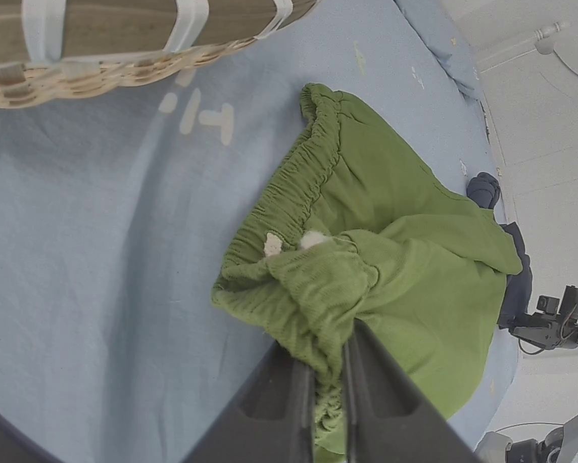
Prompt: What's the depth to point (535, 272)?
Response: That's 69.1 centimeters.

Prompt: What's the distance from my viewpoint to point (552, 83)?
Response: Roughly 64.0 centimeters from the viewpoint.

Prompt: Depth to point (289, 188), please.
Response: The camera is 14.9 centimeters from point (289, 188).

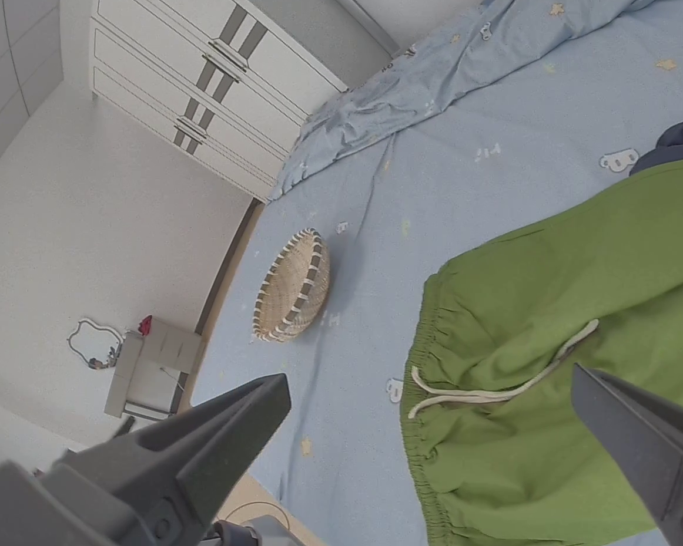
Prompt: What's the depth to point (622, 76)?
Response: That's 26.8 centimeters.

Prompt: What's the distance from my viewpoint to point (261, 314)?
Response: Roughly 77.8 centimeters from the viewpoint.

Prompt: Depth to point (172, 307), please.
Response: The camera is 313.7 centimeters from point (172, 307).

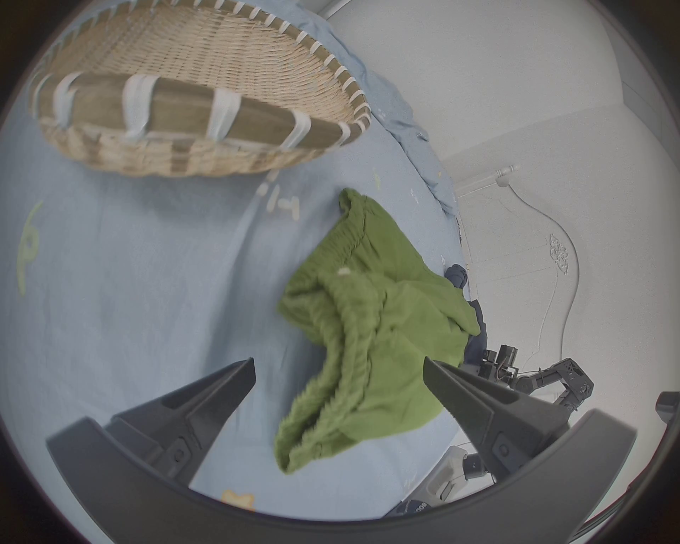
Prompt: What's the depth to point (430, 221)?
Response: That's 52.8 centimeters.

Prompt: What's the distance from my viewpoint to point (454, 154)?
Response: Roughly 139.0 centimeters from the viewpoint.

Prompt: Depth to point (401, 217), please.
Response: The camera is 33.8 centimeters from point (401, 217).

